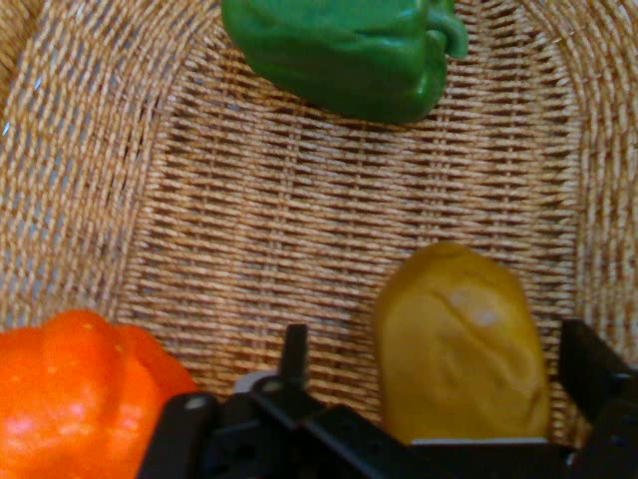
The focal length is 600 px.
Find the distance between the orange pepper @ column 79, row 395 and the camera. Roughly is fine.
0.17m
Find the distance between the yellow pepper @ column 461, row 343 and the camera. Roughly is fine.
0.16m
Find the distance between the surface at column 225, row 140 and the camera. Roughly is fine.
0.26m
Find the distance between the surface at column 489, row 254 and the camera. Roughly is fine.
0.23m
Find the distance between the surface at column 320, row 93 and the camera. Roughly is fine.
0.24m
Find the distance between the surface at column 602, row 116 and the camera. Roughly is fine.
0.23m
